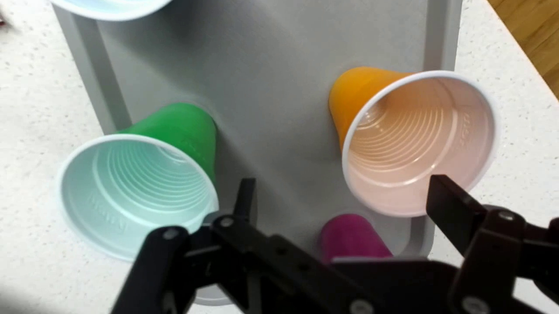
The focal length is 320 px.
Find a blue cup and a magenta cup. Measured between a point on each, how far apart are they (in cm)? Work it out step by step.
Blue cup: pixel (113, 13), depth ≈ 16.3 cm
Magenta cup: pixel (352, 237), depth ≈ 30.6 cm
Offset across the image ≈ 21.4 cm
Depth offset = 30.6 − 16.3 = 14.3 cm
Straight-line distance = √(offset across the image² + depth offset²) = √(21.4² + 14.3²) = 25.7 cm
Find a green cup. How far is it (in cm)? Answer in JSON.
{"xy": [188, 126], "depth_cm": 21.4}
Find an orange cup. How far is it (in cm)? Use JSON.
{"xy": [362, 96], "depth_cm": 19.0}
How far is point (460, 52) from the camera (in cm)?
27.4
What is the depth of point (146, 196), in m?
0.225
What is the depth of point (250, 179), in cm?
15.1
